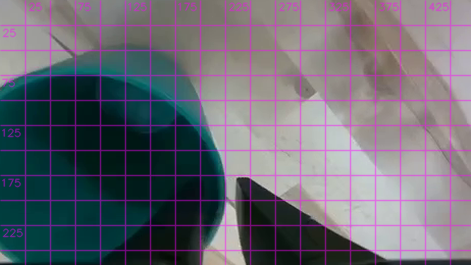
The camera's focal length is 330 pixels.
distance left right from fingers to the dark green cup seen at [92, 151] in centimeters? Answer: left: 6.3
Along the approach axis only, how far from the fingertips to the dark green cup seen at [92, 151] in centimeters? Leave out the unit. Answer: 6.0
